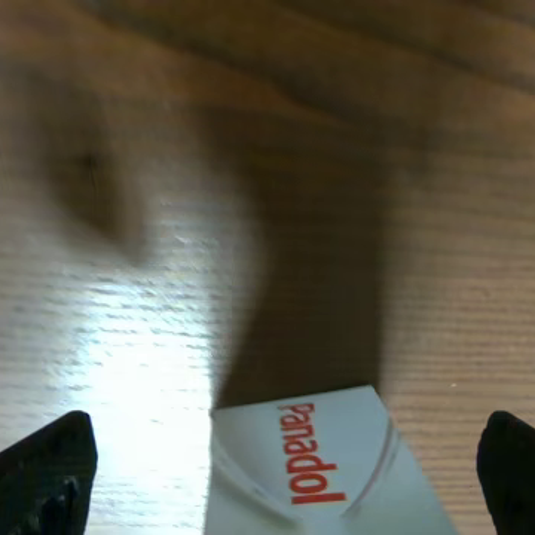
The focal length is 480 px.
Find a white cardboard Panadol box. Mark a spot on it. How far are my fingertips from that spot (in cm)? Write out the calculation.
Where the fingertips would meet: at (277, 439), depth ≈ 9.5 cm
White cardboard Panadol box: at (317, 470), depth ≈ 11.4 cm
Ahead = object depth − fingertip depth = 11.4 − 9.5 = 1.9 cm
Right of the fingertips ≈ 0.9 cm
Down from the fingertips ≈ 1.4 cm
Total distance = √(ahead² + right² + down²) = √(1.9² + 0.9² + 1.4²) = 2.5 cm
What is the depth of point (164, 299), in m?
0.14
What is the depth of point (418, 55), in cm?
12.4
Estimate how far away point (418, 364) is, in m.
0.16
